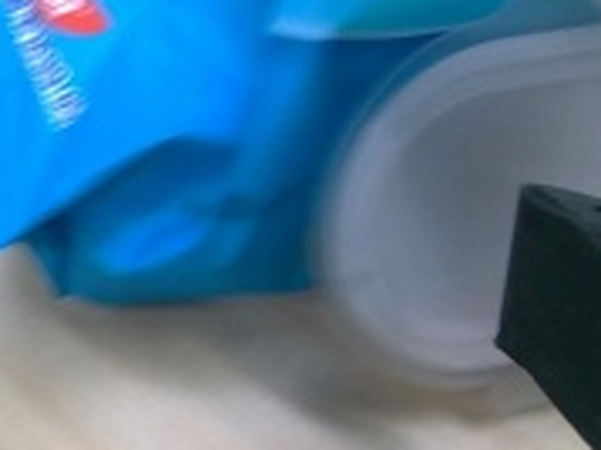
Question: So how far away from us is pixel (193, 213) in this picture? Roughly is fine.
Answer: approximately 121 mm

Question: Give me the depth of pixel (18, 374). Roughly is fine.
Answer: approximately 144 mm

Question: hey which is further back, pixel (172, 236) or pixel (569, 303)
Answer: pixel (172, 236)

